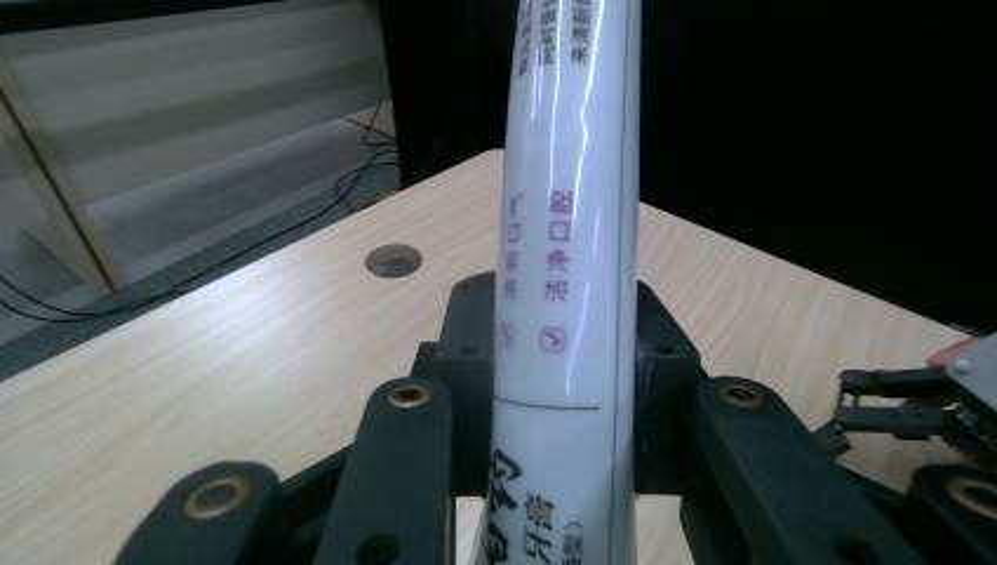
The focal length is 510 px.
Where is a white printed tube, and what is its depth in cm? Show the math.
Position in the image: (558, 509)
Edge pixels: (497, 281), (636, 282)
Size in the image = √((636 − 497)² + (282 − 281)²) = 139 px
Actual size ≈ 2.1 cm
Depth = focal length × actual size / size in the image = 510 × 2.1 / 139 = 7.7 cm
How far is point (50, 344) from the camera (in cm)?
117.1
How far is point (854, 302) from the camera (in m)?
0.448
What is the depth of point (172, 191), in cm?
168.7
